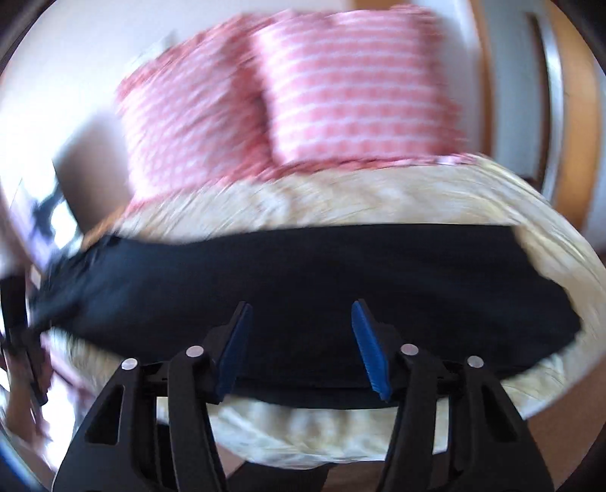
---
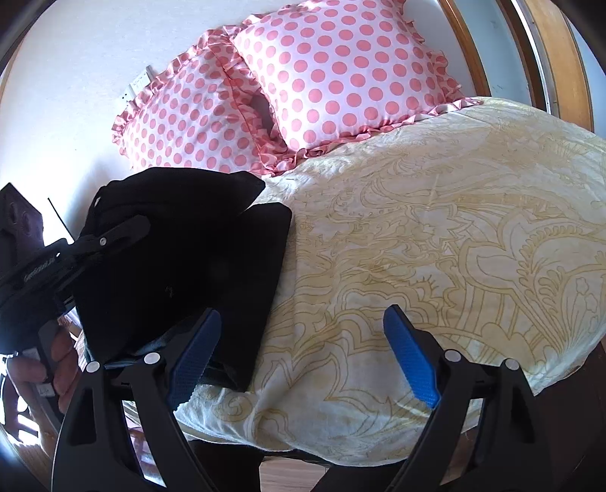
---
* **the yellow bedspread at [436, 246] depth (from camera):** 14 cm
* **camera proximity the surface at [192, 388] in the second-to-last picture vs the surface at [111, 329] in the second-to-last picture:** The surface at [192, 388] in the second-to-last picture
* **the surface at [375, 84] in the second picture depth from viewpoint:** 34 cm
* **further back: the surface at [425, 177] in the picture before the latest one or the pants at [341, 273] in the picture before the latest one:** The surface at [425, 177] in the picture before the latest one
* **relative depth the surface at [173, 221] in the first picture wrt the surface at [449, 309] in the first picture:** 25 cm
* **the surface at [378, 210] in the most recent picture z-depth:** 20 cm
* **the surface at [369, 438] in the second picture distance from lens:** 8 cm
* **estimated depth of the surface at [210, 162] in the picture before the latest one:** 48 cm
